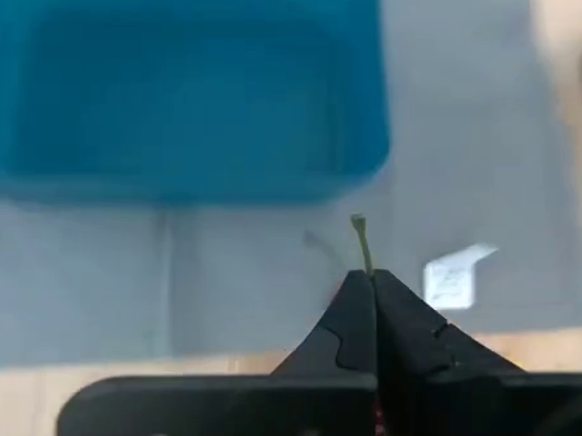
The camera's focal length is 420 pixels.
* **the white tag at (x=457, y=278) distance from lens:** 22cm
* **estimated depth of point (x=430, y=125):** 24cm
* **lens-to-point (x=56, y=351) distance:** 21cm
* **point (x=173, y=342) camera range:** 21cm
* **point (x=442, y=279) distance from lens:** 22cm
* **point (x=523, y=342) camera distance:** 21cm
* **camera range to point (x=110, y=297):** 21cm
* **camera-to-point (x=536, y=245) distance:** 22cm
